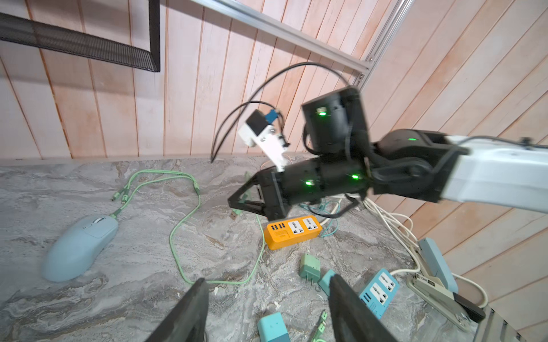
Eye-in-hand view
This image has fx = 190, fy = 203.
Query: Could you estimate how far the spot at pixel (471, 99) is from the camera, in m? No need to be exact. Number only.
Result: 0.55
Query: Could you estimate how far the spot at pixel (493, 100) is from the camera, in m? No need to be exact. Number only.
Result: 0.51
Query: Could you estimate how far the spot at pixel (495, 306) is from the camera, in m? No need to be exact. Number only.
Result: 0.54
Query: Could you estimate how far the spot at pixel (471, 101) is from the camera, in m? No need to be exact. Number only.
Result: 0.54
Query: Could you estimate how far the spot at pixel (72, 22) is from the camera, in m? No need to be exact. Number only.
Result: 0.34
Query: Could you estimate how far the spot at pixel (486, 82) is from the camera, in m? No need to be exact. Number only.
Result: 0.52
